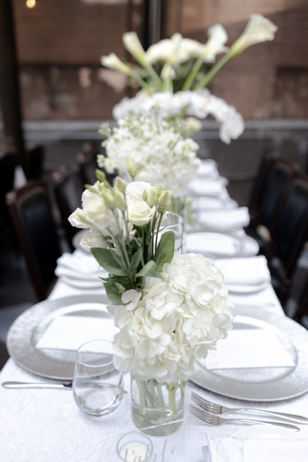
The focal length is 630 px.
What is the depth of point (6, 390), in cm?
104.3
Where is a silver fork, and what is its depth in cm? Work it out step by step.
Pixel: (222, 421)
Edge pixels: (191, 413), (299, 428)
Size in pixels = √((299 - 191)² + (428 - 413)²) = 109 px
True size ≈ 16.8 cm
Depth = focal length × true size / size in pixels = 630 × 16.8 / 109 = 97.1 cm
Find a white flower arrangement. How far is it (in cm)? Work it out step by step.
Pixel: (152, 281)
Edge pixels: (100, 170), (190, 373)
Size in pixels = √((190 - 100)² + (373 - 170)²) = 222 px
True size ≈ 29.9 cm
Depth = focal length × true size / size in pixels = 630 × 29.9 / 222 = 84.9 cm
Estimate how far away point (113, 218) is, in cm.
80.2
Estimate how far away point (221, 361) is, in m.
1.097
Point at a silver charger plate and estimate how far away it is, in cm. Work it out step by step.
Pixel: (39, 326)
Edge pixels: (19, 364), (103, 293)
Size in pixels = √((103 - 19)² + (364 - 293)²) = 110 px
True size ≈ 20.3 cm
Depth = focal length × true size / size in pixels = 630 × 20.3 / 110 = 116.3 cm
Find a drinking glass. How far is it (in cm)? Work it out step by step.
Pixel: (96, 379)
Edge pixels: (94, 340), (99, 415)
Size in pixels = √((99 - 94)² + (415 - 340)²) = 75 px
True size ≈ 11.7 cm
Depth = focal length × true size / size in pixels = 630 × 11.7 / 75 = 98.3 cm
